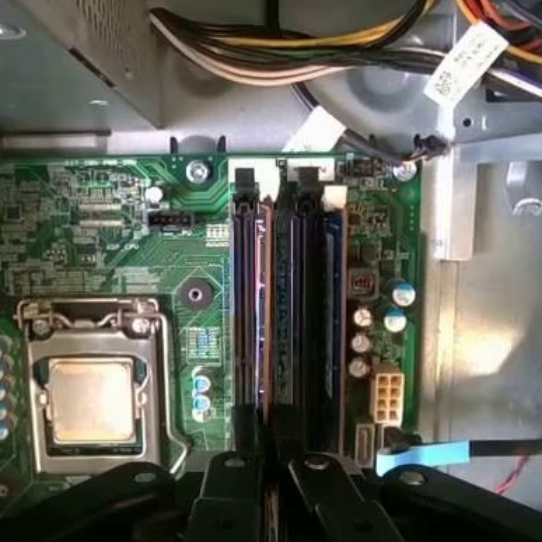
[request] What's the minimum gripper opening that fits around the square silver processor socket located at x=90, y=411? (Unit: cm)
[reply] Maybe 3.1 centimetres.
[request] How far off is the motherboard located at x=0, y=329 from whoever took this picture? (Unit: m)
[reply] About 0.199 metres.
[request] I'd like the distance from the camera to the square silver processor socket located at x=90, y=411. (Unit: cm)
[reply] 19.9 centimetres from the camera.
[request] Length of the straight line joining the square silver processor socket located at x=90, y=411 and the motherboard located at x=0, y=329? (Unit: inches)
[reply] Around 1.7 inches.
